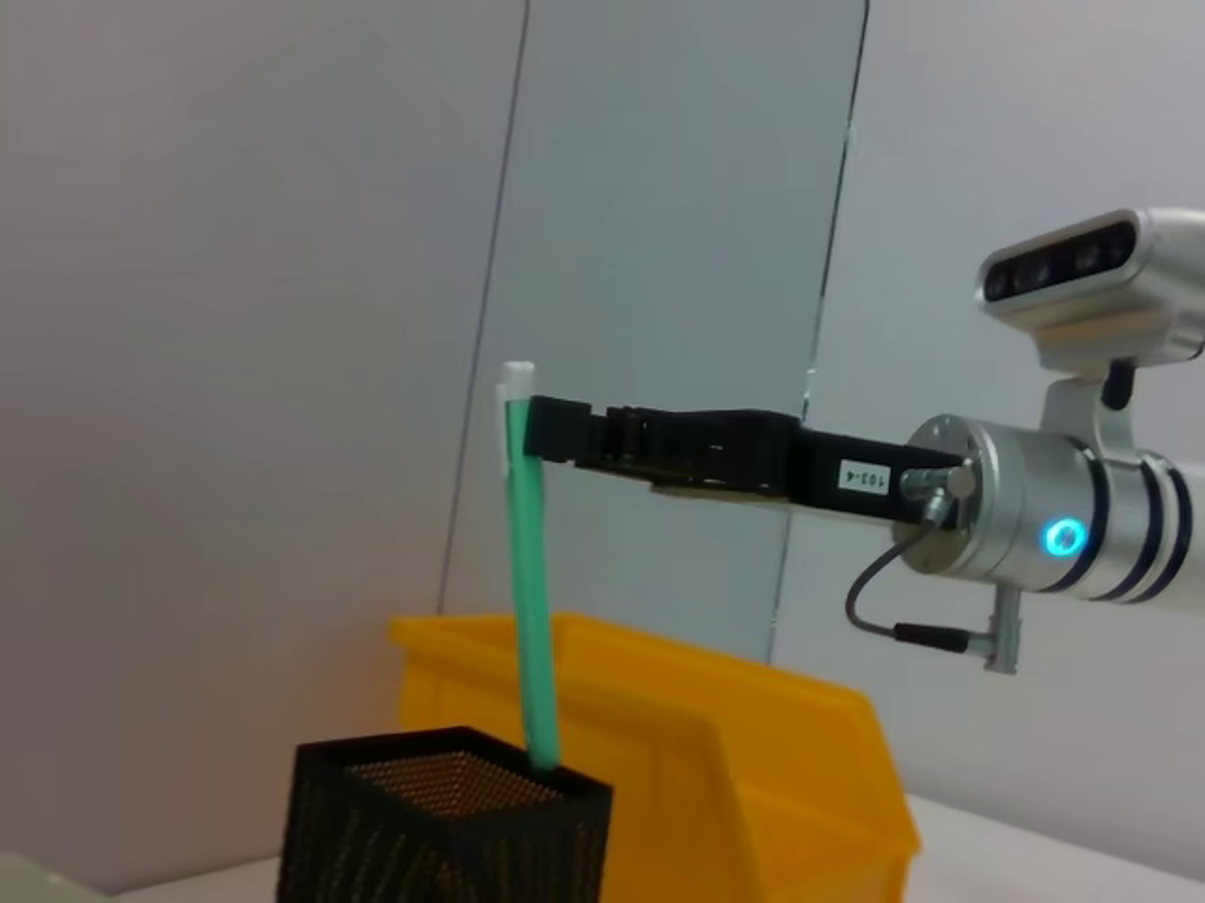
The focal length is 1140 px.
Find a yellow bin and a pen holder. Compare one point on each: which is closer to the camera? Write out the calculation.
Yellow bin: pixel (750, 772), depth ≈ 56.7 cm
Pen holder: pixel (441, 817), depth ≈ 31.0 cm
Compare the depths: 31.0 < 56.7
Answer: pen holder
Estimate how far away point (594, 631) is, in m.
0.638
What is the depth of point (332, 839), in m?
0.336
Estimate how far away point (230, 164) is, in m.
0.489
